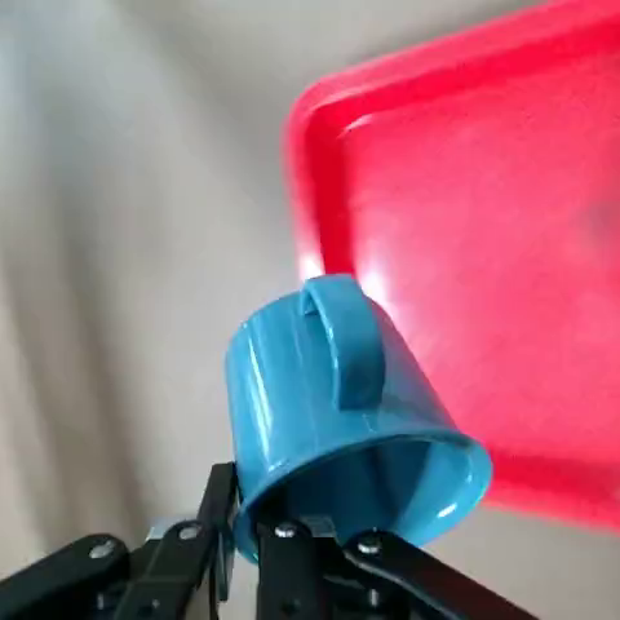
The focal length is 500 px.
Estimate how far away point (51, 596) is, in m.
0.089
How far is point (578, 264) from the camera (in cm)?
26.8
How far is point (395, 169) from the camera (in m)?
0.312
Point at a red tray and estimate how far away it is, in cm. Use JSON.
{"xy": [495, 173], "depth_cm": 28.0}
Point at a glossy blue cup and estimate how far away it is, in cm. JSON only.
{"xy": [346, 438], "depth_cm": 11.9}
